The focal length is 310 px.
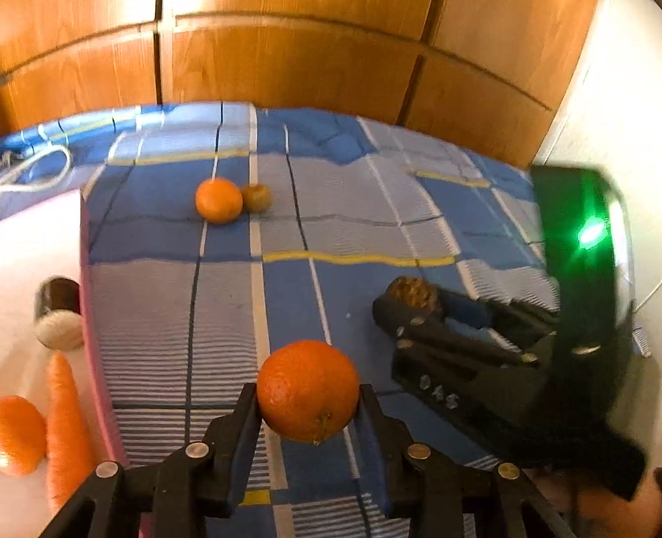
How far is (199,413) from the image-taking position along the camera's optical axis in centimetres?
12.8

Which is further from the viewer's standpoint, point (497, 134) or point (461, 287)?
point (497, 134)

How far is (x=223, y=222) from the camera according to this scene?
22.9 centimetres

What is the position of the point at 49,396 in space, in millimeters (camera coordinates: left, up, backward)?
(132, -55, -89)

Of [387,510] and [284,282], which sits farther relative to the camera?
[284,282]

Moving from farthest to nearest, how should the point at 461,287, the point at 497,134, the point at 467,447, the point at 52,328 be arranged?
1. the point at 497,134
2. the point at 461,287
3. the point at 467,447
4. the point at 52,328

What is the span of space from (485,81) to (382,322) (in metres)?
0.536

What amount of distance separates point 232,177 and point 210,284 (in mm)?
140

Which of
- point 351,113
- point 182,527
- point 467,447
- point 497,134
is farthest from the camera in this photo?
point 497,134

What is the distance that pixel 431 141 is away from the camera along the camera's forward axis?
0.447m

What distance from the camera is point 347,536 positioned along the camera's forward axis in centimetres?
9.9

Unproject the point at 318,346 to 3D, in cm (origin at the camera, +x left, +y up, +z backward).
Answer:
(0.4, -2.8, -10.9)

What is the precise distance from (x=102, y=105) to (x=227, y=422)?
1.621 ft

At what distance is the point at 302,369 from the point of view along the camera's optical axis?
0.327 ft

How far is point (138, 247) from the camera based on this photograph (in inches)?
7.74

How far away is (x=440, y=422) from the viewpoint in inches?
5.97

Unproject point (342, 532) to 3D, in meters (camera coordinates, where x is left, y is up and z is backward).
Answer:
(-0.008, -0.117, -0.100)

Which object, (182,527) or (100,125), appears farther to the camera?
(100,125)

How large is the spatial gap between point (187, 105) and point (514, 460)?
50.0cm

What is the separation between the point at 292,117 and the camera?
387mm

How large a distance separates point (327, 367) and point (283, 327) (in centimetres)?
8.0

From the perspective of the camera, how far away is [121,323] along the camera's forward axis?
0.494 feet

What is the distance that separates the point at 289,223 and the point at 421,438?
0.187 metres
